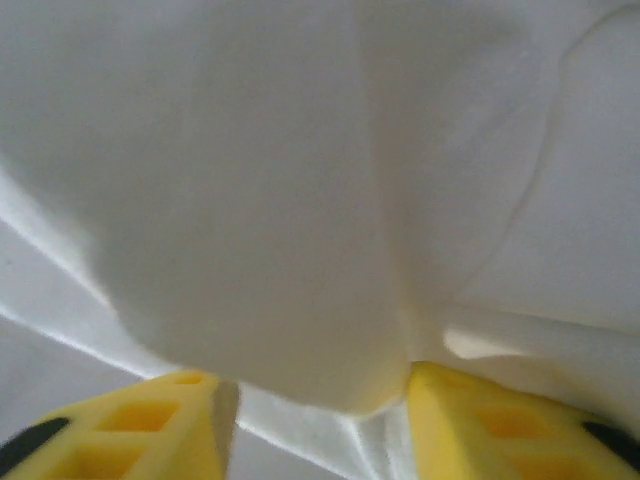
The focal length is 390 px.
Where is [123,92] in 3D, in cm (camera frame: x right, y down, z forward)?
(-5.6, -4.2, 11.2)

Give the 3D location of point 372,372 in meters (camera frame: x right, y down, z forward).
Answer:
(0.013, 0.031, 0.093)

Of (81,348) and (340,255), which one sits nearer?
(340,255)

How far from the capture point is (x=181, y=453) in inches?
2.45

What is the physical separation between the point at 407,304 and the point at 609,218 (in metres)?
0.05

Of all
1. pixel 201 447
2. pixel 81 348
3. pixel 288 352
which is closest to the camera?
pixel 201 447

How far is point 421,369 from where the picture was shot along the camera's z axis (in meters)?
0.09

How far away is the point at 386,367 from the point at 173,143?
7.9cm

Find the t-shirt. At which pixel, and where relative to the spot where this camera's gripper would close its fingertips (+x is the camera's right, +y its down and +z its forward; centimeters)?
(300, 200), offset (-0.6, -4.3, 0.0)

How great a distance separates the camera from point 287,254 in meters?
0.09

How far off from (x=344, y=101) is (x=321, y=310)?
49 millimetres

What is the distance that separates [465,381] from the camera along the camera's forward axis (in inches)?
3.18

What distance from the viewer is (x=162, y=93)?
106mm

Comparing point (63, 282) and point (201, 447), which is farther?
point (63, 282)

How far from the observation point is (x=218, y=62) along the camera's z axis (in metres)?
0.10

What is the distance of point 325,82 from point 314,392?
7.3cm

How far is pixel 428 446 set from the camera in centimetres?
8.2

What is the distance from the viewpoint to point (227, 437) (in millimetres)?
90
